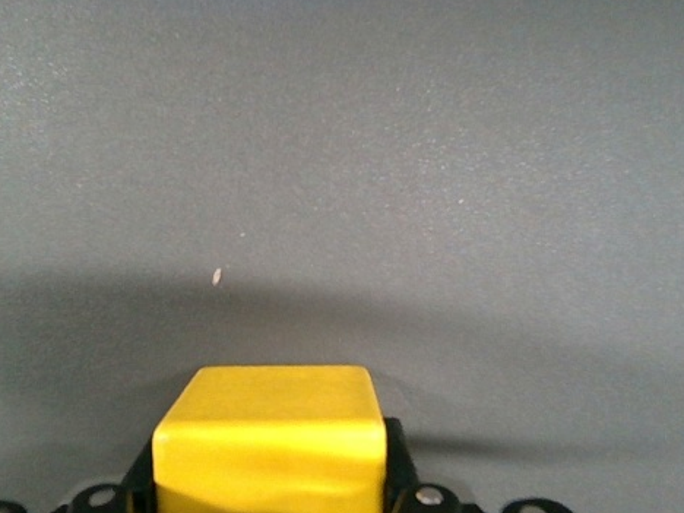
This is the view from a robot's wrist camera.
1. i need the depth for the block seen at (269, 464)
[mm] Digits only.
121
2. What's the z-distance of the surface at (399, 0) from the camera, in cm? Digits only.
16.5
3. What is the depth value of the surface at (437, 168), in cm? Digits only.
16.8
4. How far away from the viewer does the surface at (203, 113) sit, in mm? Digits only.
163
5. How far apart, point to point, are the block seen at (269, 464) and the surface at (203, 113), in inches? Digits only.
3.9
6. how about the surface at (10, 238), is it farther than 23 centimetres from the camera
no
